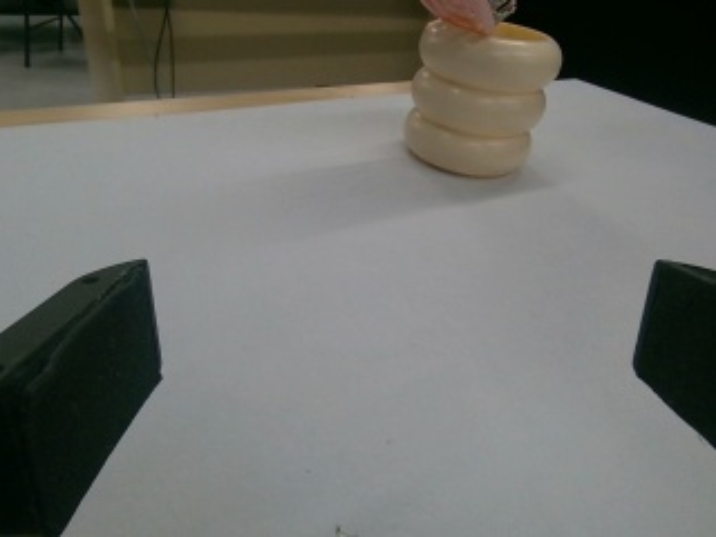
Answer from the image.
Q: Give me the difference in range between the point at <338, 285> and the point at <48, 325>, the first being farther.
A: It's 7.5 inches deeper.
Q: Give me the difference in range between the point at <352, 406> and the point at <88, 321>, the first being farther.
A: It's 4.9 inches deeper.
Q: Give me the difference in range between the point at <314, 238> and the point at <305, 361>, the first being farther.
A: It's 3.2 inches deeper.
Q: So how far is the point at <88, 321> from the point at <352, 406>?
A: Around 5.4 inches, point to point.
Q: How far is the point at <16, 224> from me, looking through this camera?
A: It's about 10.4 inches away.
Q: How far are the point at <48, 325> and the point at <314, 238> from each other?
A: Somewhere around 8.9 inches.
